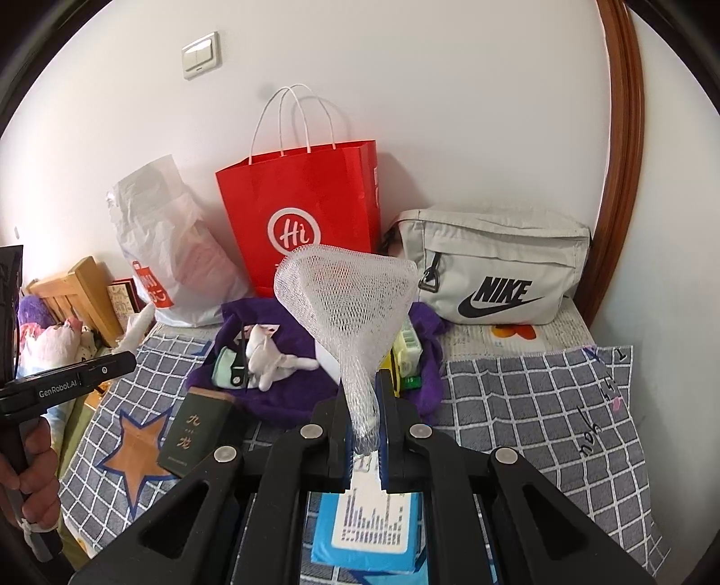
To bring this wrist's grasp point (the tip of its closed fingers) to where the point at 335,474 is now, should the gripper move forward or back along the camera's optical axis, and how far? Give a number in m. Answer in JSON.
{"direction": "back", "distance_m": 0.066}

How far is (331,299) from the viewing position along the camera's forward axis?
118 millimetres

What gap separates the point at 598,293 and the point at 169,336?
0.941 m

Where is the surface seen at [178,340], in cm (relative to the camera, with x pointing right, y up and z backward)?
(-36.6, -6.7, -44.9)

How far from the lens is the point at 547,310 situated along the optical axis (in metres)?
0.397

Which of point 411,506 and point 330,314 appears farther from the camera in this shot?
point 411,506

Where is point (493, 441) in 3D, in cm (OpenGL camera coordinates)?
(15.2, -16.1, -27.7)

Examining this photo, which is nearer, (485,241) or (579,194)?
(485,241)

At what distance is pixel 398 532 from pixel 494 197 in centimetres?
51.9

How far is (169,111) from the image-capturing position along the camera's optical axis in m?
0.356

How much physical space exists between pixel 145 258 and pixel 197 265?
0.098m

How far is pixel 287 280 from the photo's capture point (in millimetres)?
125

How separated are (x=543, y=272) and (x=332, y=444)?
0.424 metres

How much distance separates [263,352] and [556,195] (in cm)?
58.7

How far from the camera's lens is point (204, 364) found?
1.205 feet

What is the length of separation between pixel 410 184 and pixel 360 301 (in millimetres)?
401

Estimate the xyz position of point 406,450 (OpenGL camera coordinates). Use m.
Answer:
(0.012, -0.041, -0.071)

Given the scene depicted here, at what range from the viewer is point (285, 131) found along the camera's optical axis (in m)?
0.401

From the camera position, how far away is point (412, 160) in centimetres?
42.3

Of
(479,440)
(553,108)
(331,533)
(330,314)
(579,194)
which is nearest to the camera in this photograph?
(330,314)

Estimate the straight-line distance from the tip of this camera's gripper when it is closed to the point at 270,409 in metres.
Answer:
0.228

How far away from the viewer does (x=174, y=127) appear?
38.0 cm

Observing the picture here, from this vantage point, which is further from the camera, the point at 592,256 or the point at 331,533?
the point at 592,256

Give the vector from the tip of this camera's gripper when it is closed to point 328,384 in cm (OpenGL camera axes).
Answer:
(-5.2, -7.0, -23.7)

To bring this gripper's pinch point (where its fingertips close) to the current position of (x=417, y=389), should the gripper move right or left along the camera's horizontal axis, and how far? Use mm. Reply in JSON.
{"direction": "right", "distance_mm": 66}

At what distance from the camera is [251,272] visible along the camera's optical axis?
18.22 inches

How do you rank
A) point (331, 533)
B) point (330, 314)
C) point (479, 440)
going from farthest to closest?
point (479, 440)
point (331, 533)
point (330, 314)
